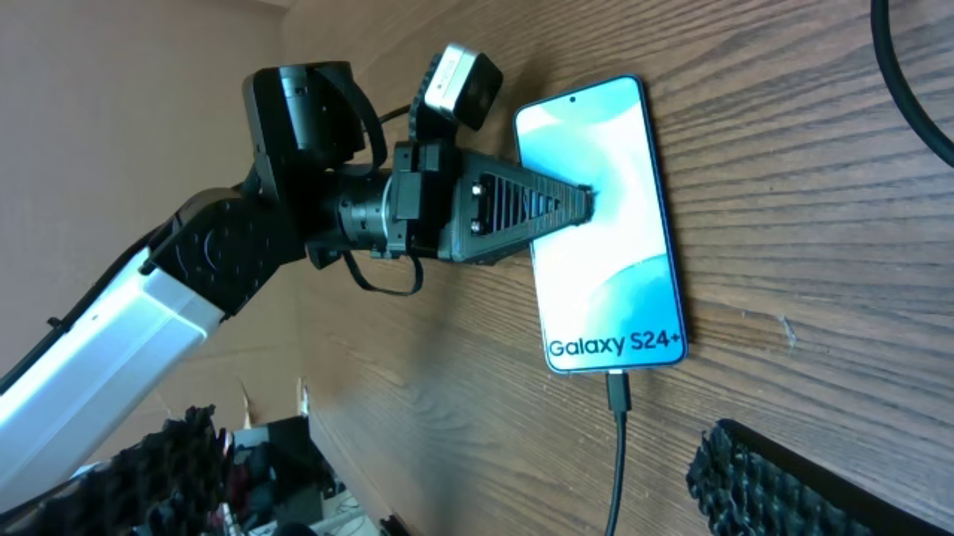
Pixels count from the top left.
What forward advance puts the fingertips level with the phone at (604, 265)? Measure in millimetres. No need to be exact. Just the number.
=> 176
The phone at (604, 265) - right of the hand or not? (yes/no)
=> yes
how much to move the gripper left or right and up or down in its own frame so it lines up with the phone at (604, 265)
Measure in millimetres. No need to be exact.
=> right: 73, down: 42
